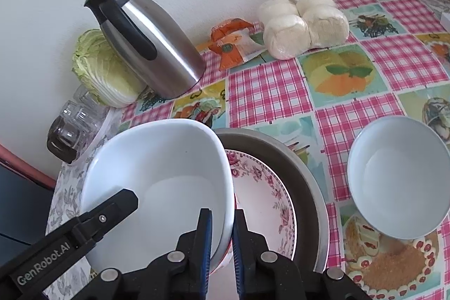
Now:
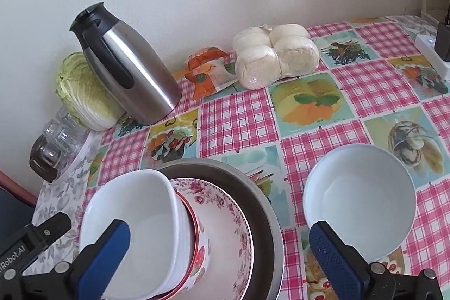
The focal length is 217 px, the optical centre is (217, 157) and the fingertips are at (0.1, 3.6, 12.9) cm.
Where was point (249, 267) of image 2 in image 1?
[291, 245]
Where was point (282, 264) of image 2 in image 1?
[327, 240]
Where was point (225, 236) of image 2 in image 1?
[263, 212]
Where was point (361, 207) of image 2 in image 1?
[400, 183]
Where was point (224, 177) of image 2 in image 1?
[261, 148]
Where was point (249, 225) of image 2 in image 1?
[291, 198]
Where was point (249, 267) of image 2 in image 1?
[292, 245]
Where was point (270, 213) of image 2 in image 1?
[313, 186]
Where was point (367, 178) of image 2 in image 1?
[406, 152]
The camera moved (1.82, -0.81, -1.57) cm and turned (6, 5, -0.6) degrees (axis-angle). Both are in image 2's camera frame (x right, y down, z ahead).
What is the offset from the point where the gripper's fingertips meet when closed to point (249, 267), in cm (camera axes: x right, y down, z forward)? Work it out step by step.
Match in image 1: (291, 245)
Lens distortion: too large to triangulate
Estimated depth ≈ 17.1 cm
Right of the camera ≈ 2.7 cm
Down from the camera ≈ 9.6 cm
Offset = (right, down, depth) - fingertips = (2.7, 9.6, 17.1) - (0.1, 3.6, 12.9) = (2.6, 6.0, 4.2) cm
If I closed now, would that point be between the fingertips? no
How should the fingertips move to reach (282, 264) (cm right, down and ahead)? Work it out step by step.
Match in image 1: (327, 240)
Lens distortion: too large to triangulate
Estimated depth ≈ 16.0 cm
Right of the camera ≈ 5.4 cm
Down from the camera ≈ 8.9 cm
Offset = (right, down, depth) - fingertips = (5.4, 8.9, 16.0) - (0.1, 3.6, 12.9) = (5.3, 5.3, 3.1) cm
If I closed now, would that point be between the fingertips? no
